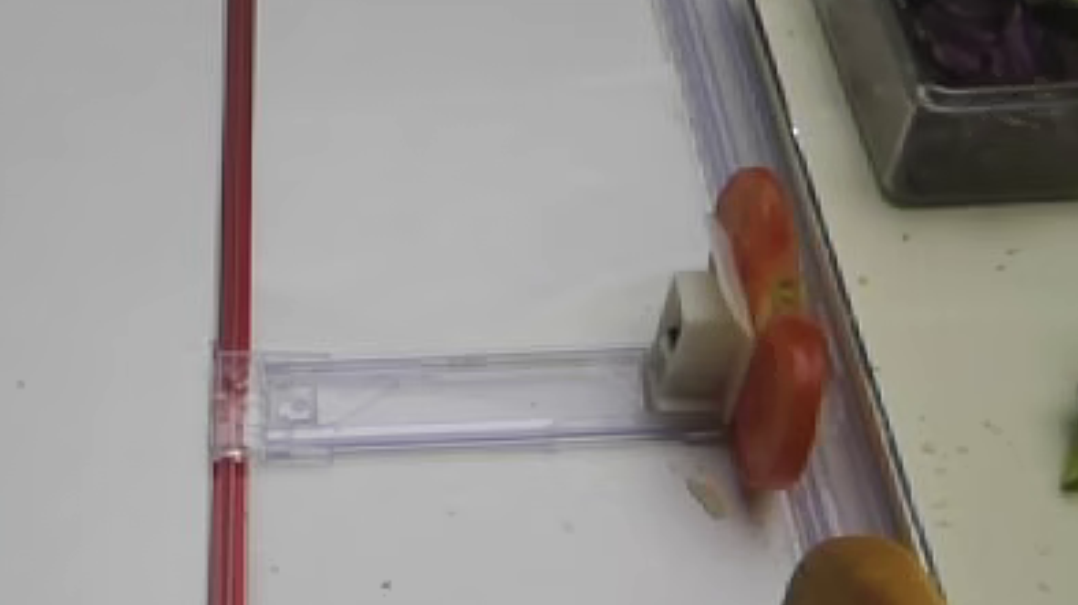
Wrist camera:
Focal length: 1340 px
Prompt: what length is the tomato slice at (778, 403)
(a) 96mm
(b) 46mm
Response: (b) 46mm

